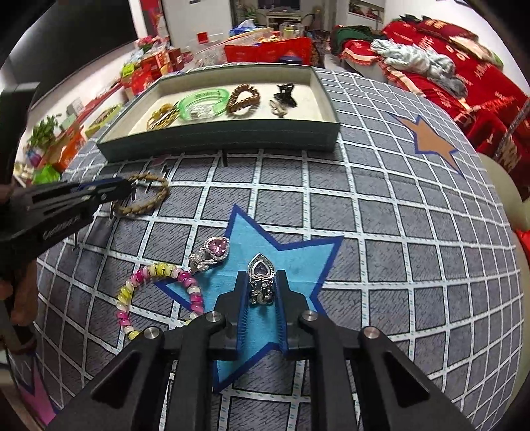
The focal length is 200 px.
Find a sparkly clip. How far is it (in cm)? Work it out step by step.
Pixel: (214, 250)
Edges: (189, 264), (229, 241)
Size in the image = sqrt((229 - 189)^2 + (264 - 241)^2) = 46 px
Real size: about 3.2 cm
Distance from the camera = focal length * real size / size in the image = 200 * 3.2 / 46 = 13.9 cm
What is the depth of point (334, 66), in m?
1.868
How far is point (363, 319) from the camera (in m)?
0.114
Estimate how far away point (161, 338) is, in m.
0.062
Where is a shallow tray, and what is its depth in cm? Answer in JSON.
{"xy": [310, 126], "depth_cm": 16.7}
